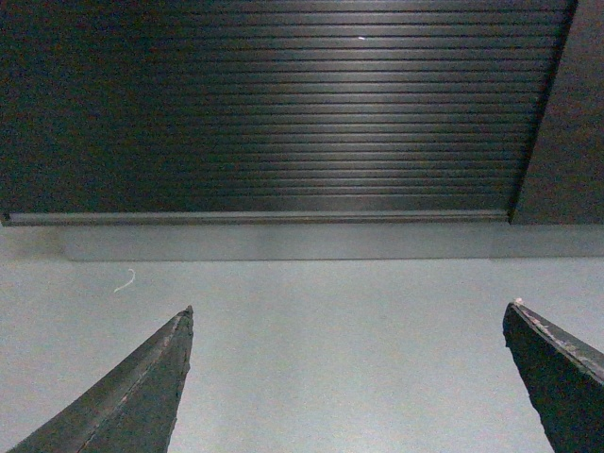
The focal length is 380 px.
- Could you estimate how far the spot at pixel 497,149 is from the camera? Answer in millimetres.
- approximately 890 mm
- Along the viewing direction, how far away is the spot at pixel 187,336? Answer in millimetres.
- approximately 96 mm
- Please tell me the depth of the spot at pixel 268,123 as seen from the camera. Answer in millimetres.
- approximately 860 mm
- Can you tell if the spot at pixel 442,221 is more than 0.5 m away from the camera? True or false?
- true
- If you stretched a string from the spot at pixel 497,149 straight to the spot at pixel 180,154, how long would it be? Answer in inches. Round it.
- approximately 29 in
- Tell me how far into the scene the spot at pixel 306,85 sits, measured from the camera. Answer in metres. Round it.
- approximately 0.82 m
